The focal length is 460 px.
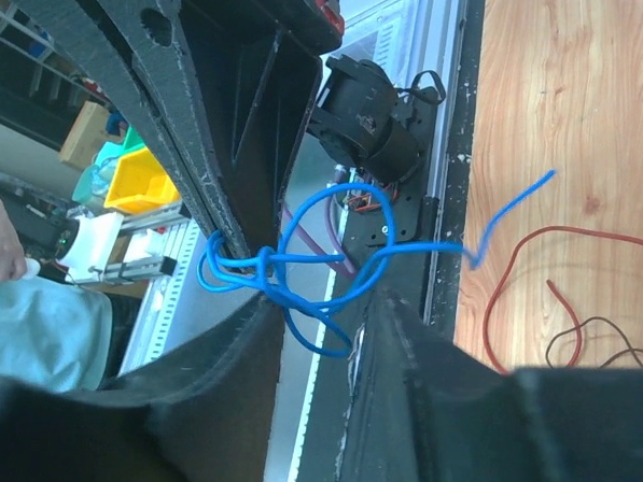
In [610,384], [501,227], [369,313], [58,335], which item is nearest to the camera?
[610,384]

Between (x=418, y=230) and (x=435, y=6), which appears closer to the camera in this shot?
(x=418, y=230)

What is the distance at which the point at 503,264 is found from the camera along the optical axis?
40.3 centimetres

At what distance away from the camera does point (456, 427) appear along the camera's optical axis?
1.76 inches

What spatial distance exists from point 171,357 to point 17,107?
4671mm

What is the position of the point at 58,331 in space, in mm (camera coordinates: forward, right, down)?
(1021, -566, 196)

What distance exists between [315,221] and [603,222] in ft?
1.114

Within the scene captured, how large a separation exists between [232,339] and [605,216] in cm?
36.0

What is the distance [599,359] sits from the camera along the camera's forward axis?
12.71 inches

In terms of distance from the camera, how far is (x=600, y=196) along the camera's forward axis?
0.366 metres

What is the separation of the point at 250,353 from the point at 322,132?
0.358 metres

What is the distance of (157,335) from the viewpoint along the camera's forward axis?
770 millimetres

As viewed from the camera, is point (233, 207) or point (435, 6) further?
point (435, 6)

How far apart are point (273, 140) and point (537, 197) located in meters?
0.321

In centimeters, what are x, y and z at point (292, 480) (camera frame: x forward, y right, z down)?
(46.6, -2.9, 24.2)

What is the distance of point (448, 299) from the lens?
0.431 meters

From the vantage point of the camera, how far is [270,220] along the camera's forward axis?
0.525 ft

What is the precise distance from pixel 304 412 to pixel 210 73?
418mm

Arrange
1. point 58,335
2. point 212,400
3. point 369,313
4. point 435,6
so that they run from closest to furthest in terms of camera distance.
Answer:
point 212,400
point 369,313
point 435,6
point 58,335

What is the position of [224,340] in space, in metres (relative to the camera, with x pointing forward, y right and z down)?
(0.098, -0.020, 0.021)

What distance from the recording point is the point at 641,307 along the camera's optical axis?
12.47 inches

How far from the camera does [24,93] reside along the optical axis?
3.987m

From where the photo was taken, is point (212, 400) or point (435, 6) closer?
point (212, 400)
